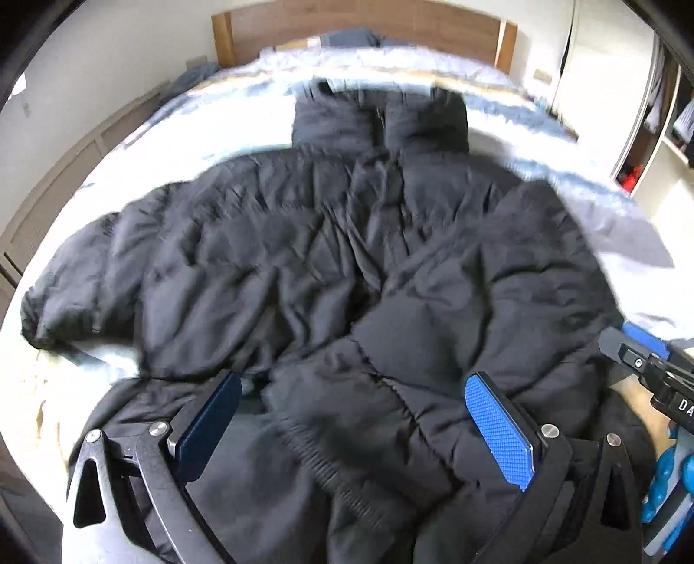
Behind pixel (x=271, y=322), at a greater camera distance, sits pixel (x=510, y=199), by 4 cm.
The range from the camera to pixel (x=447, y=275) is 15 cm.
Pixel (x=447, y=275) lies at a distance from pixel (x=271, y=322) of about 11 cm.
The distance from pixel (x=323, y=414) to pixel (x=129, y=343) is 23 cm.
